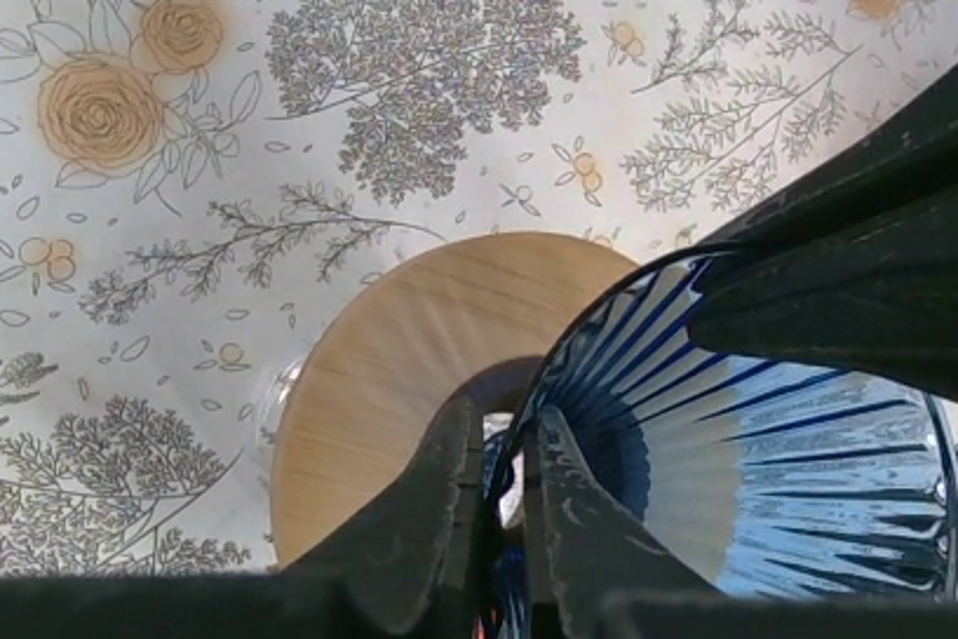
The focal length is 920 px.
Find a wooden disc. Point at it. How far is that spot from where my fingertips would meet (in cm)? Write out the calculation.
Where the fingertips would meet: at (501, 428), depth ≈ 14.9 cm
Wooden disc: at (480, 306), depth ≈ 21.2 cm
Ahead = object depth - fingertip depth = 21.2 - 14.9 = 6.3 cm
Right of the fingertips ≈ -0.6 cm
Down from the fingertips ≈ -2.0 cm
Total distance = √(ahead² + right² + down²) = √(6.3² + (-0.6)² + (-2.0)²) = 6.6 cm
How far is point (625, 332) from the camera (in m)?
0.16
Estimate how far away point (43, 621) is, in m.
0.03
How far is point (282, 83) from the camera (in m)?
0.34
